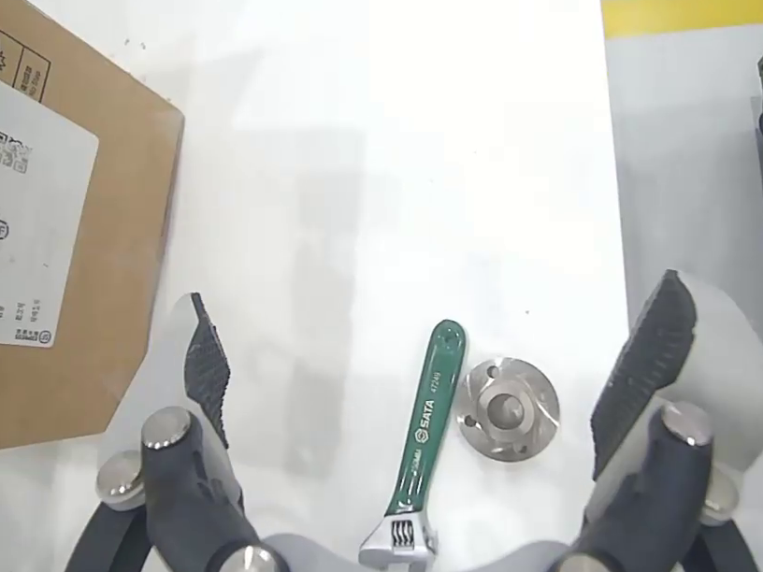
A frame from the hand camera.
(1) How wide should I open the fingers to get around the round metal flange seen at x=504, y=407?
Solution: 2.2 in
